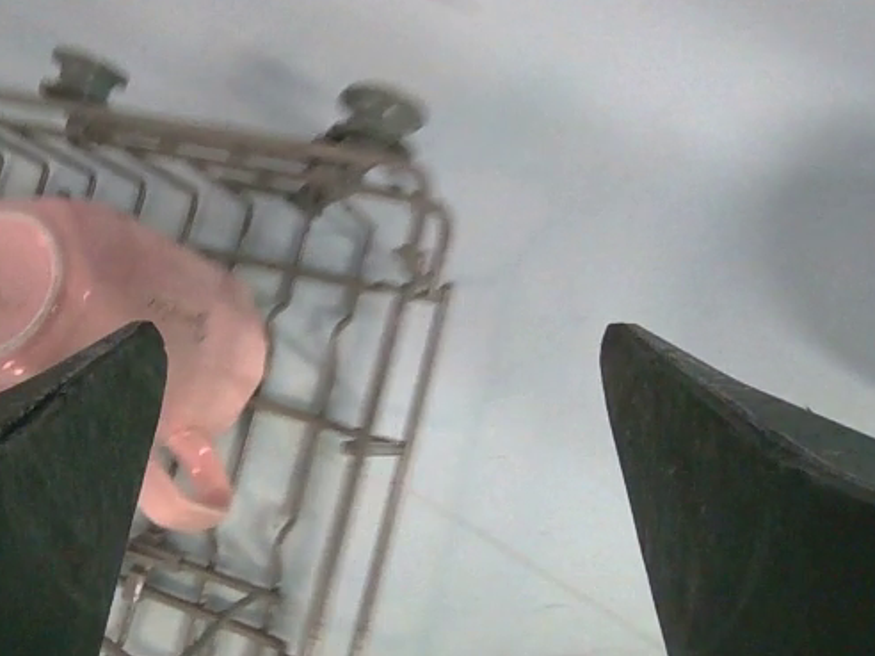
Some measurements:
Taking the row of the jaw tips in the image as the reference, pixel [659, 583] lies below it.
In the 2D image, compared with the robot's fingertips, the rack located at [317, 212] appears higher.
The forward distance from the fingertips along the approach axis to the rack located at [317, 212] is 136 millimeters.
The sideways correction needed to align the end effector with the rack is 27 millimeters left.
